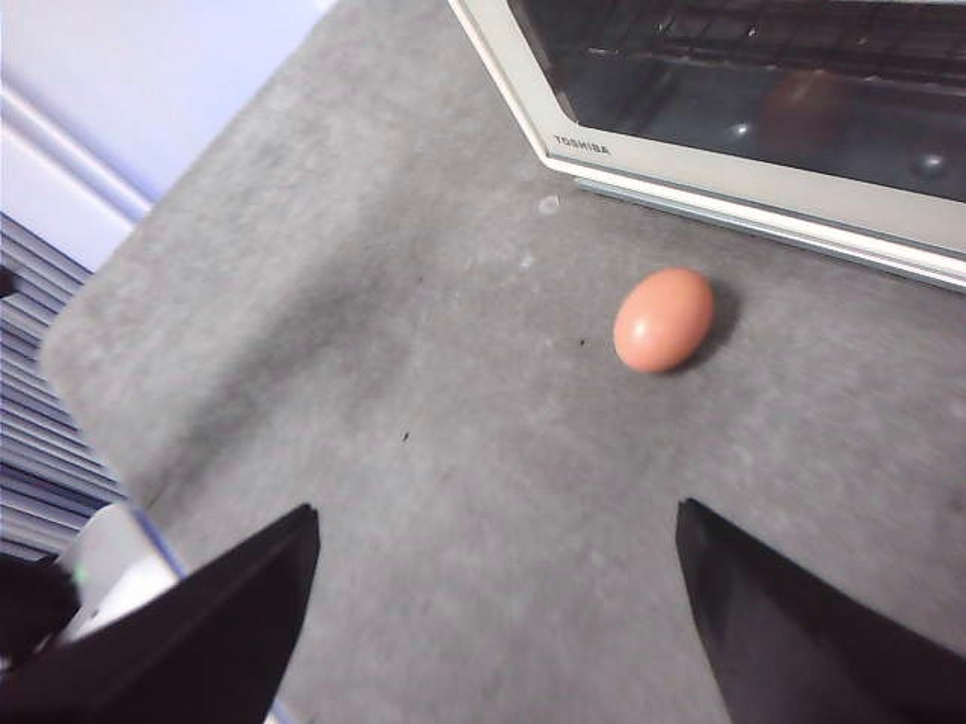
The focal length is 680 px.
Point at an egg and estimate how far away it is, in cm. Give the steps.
Pixel: (661, 323)
Edge pixels: (622, 361), (705, 279)
Span in the image = √((705 − 622)² + (361 − 279)²) = 117 px
True span ≈ 5.8 cm
Depth = focal length × true span / span in the image = 680 × 5.8 / 117 = 33.7 cm
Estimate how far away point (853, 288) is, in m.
0.34
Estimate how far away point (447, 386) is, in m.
0.42
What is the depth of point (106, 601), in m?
0.46
